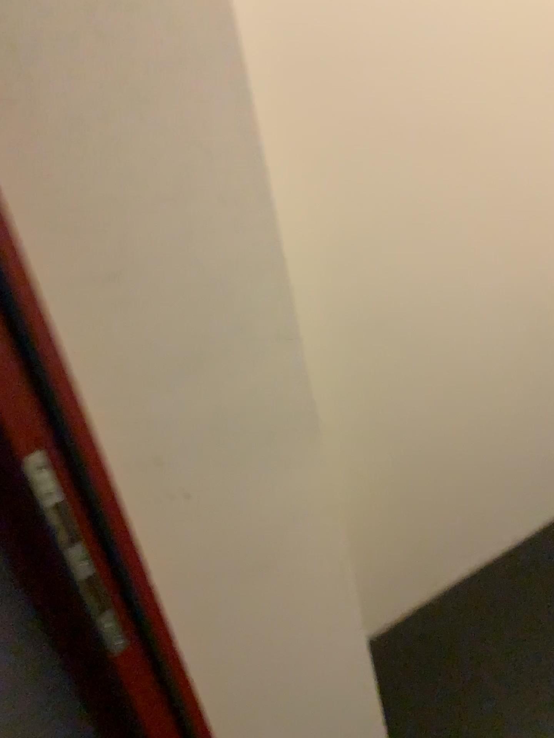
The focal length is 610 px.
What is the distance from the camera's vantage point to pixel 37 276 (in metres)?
0.49

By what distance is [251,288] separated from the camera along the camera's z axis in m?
0.68

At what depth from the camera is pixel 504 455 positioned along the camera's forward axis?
1.61 meters

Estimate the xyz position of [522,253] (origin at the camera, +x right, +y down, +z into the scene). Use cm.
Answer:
(57, -25, 142)

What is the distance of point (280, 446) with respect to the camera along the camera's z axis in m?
0.74

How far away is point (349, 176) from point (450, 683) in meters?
1.14

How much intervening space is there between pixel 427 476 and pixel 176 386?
1.02 metres

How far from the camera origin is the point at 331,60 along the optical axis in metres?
1.07

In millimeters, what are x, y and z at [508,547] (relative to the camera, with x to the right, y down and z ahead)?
(653, 525, 1727)

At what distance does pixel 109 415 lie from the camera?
0.56m

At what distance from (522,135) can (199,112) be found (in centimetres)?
98

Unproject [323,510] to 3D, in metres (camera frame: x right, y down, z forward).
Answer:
(0.06, 0.20, 0.83)

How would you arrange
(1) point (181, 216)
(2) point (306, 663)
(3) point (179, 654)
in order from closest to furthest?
(1) point (181, 216) < (3) point (179, 654) < (2) point (306, 663)

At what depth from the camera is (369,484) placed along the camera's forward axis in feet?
4.58

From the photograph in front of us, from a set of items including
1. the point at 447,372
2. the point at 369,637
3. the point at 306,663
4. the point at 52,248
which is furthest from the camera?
the point at 369,637

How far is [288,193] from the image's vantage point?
1.10 m

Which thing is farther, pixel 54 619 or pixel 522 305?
pixel 522 305

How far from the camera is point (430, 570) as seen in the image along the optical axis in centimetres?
160

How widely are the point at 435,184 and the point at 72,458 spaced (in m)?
0.99

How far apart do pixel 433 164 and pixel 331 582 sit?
83 cm

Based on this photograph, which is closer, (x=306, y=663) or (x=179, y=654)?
(x=179, y=654)

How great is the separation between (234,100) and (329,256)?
58 centimetres
